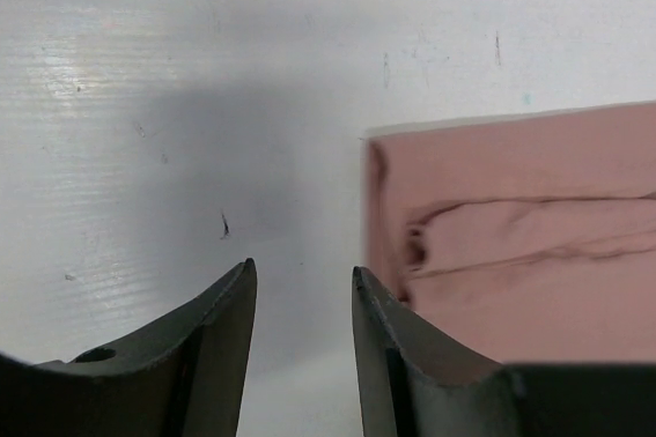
Input: How much does the wrist need to advance for the fingertips to be even with the pink cloth at (x=535, y=236) (metres)?
Output: 0.080 m
Input: How far across, left or right, is the pink cloth at (x=535, y=236) from the jaws (metres)?
Output: Right: 0.129 m
